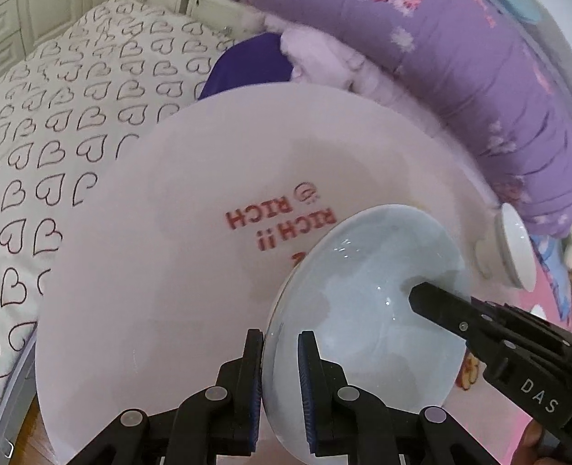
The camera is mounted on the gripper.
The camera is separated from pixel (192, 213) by 20.7 centimetres.
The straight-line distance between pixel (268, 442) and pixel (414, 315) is 13.4 centimetres.
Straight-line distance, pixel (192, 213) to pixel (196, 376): 11.6 centimetres.
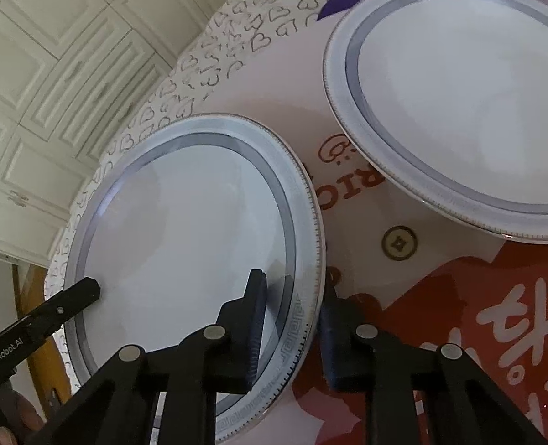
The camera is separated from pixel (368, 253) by 12.4 centimetres.
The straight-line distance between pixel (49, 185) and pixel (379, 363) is 181.3 centimetres.
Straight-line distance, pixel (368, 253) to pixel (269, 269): 4.7 centimetres.
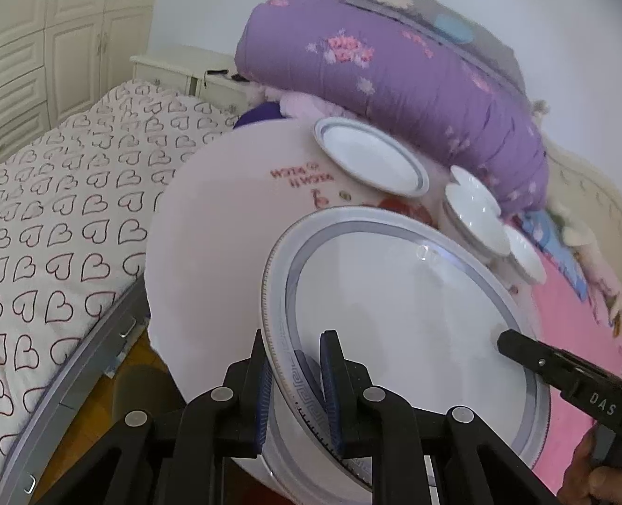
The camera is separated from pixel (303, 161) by 44.0 centimetres.
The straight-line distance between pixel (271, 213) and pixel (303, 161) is 13.9 centimetres.
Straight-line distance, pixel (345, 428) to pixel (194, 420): 3.9 centimetres.
